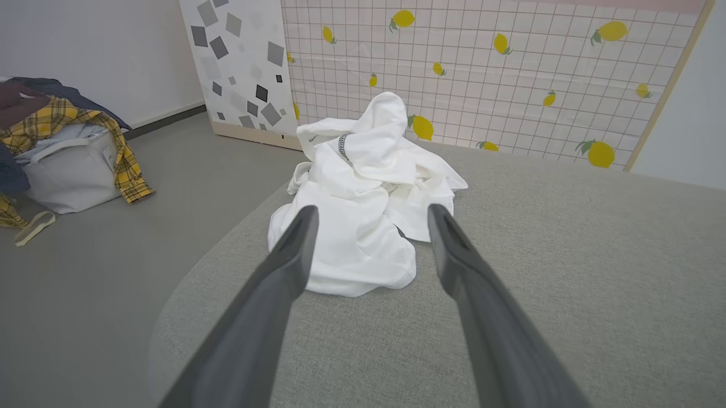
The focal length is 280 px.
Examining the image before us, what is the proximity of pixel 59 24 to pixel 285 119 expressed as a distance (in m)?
1.01

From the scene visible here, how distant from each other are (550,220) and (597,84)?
743 mm

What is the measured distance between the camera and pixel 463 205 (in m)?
0.37

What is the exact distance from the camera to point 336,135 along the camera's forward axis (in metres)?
0.36

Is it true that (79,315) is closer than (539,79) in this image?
Yes

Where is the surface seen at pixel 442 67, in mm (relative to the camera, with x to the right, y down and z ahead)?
(275, -425, 929)

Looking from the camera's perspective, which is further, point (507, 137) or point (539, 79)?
point (507, 137)

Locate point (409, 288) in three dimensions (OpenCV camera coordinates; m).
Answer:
(0.047, 0.092, 0.270)

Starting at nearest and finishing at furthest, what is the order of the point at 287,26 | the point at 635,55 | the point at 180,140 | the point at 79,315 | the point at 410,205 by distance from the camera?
1. the point at 410,205
2. the point at 79,315
3. the point at 635,55
4. the point at 287,26
5. the point at 180,140

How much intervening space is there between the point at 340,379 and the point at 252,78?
50.55 inches

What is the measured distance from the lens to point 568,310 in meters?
0.24

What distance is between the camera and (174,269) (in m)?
0.78

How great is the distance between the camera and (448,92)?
0.96 meters

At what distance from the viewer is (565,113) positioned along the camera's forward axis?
86.1cm

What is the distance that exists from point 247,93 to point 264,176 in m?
0.41

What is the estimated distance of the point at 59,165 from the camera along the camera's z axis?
852 mm

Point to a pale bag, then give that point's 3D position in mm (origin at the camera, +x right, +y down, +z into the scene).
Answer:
[68, 169], at (-969, -78, 878)

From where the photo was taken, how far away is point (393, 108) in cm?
35.2

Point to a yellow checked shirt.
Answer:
(122, 164)
